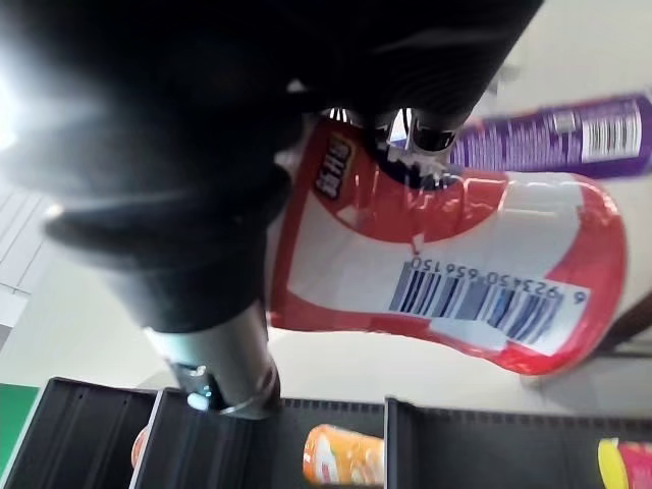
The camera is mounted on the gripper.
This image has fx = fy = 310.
In this image, the depth of the surface at (336,326) is roughly 9.4 cm.
The surface at (556,215) and the surface at (414,145) sit about 5.5 cm from each other.
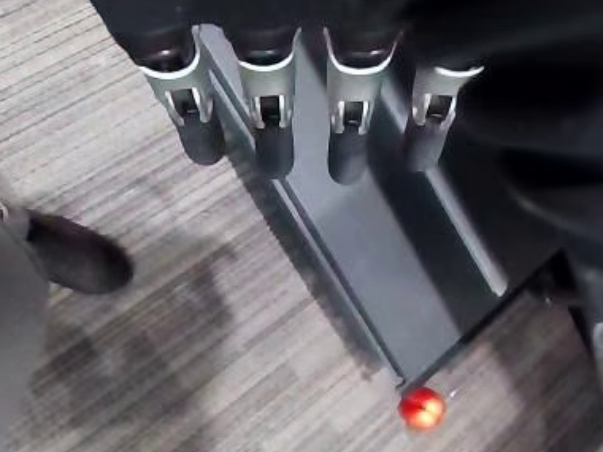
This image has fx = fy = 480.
In this image, the depth of the surface at (49,130) is roughly 55.7 cm.
The surface at (162,78) and the surface at (548,51) sit about 9.4 cm from each other.
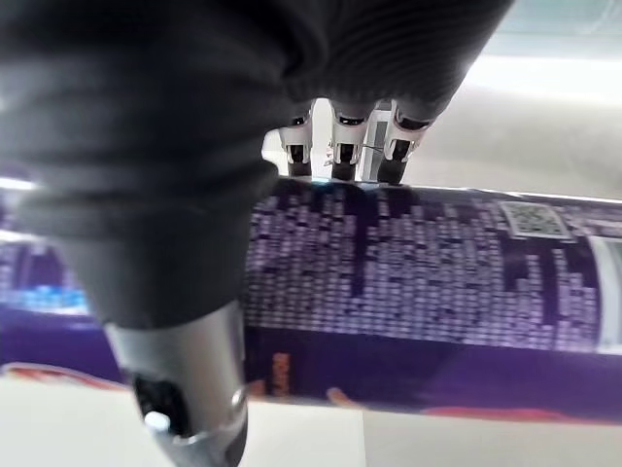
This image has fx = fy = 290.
In this image, the depth of the surface at (352,32) is roughly 5.7 cm.
The surface at (113,334) and the surface at (194,311) sit about 1.8 cm from each other.
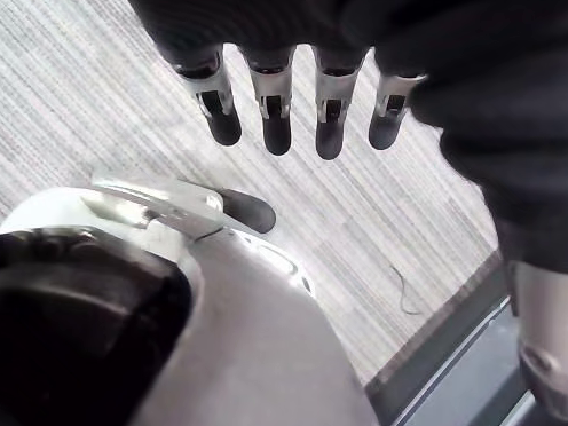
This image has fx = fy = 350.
In this image, the depth of the surface at (314,417) is roughly 10.4 cm.
The surface at (507,259) and the surface at (541,113) sit about 3.9 cm from each other.
